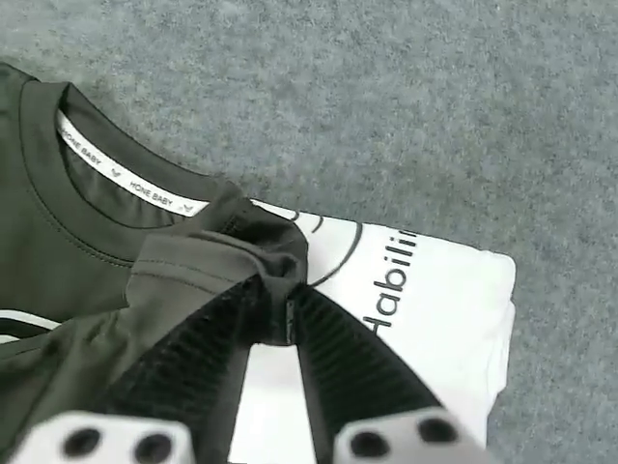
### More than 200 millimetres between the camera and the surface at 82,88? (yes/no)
yes

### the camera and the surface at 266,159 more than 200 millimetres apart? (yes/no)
yes

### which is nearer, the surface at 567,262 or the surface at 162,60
the surface at 162,60

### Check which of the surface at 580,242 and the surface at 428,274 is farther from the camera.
the surface at 580,242

